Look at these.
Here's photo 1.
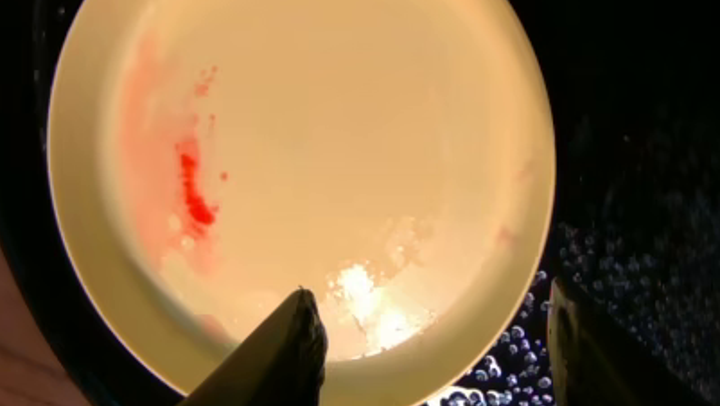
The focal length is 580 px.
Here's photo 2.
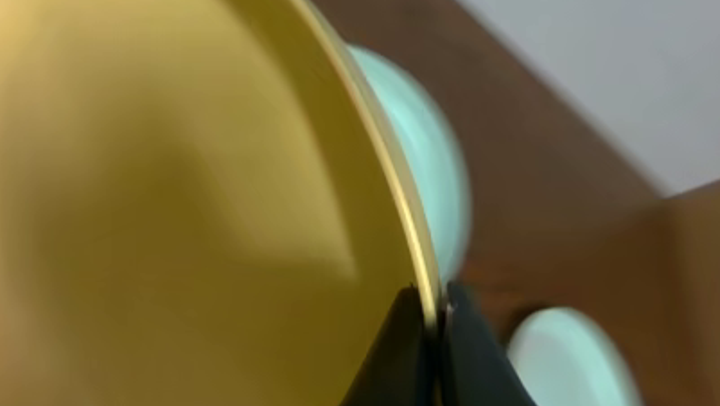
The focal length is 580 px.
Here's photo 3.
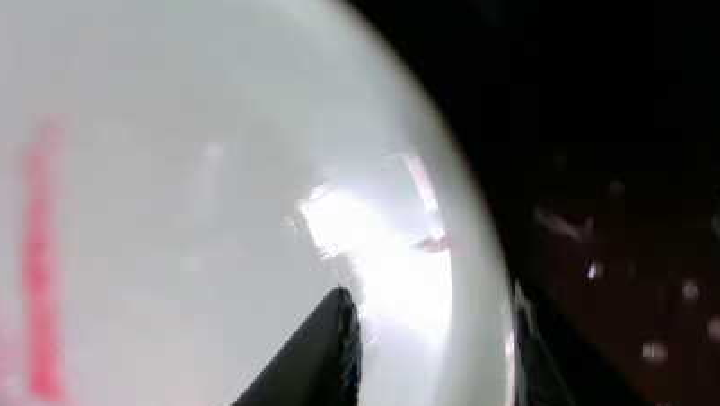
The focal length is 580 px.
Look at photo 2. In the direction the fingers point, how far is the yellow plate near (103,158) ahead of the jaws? ~5.4 centimeters
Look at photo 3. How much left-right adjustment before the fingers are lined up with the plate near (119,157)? Left by 7.1 centimeters
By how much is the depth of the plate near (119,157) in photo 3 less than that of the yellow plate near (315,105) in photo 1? 6.9 centimeters
